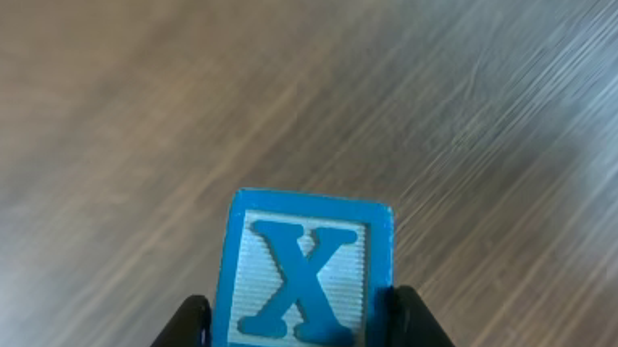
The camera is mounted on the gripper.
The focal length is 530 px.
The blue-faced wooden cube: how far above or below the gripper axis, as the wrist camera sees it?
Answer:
Up 0.3 inches
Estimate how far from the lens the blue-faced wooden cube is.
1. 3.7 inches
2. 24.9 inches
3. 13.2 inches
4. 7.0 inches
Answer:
1.
